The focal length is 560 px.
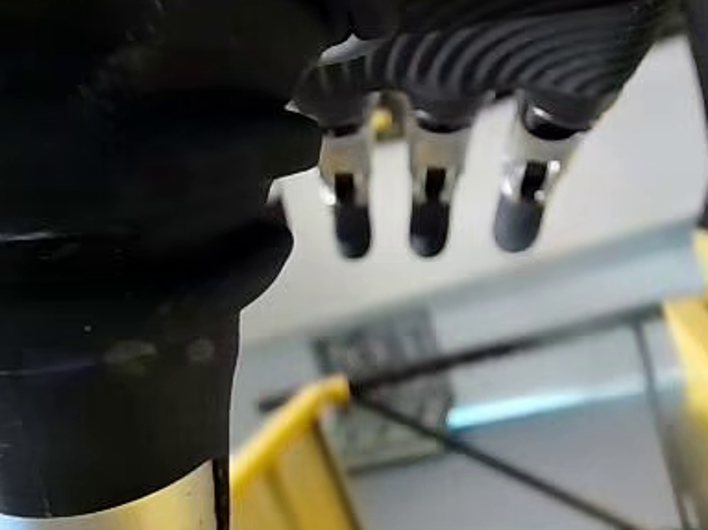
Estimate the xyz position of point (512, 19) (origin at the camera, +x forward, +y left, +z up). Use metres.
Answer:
(0.083, -0.023, 0.034)

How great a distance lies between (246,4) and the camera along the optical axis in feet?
0.18

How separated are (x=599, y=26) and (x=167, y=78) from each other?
0.06 metres

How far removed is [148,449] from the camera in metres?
0.06

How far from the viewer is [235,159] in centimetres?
5.7

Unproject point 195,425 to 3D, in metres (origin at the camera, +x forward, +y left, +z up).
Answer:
(0.066, 0.019, -0.019)

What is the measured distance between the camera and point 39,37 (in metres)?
0.04

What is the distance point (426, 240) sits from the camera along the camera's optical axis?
0.689 ft

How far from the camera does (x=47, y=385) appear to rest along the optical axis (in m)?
0.06

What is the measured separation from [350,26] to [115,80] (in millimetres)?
28

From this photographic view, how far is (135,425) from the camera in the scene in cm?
6.2

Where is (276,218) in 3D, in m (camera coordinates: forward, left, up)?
(0.073, 0.010, 0.006)

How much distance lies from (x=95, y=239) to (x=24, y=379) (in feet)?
0.05

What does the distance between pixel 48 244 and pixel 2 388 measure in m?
0.02

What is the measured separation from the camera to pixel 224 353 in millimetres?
66

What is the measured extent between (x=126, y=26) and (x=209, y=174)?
13 millimetres

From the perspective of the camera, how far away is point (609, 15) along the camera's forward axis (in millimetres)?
81
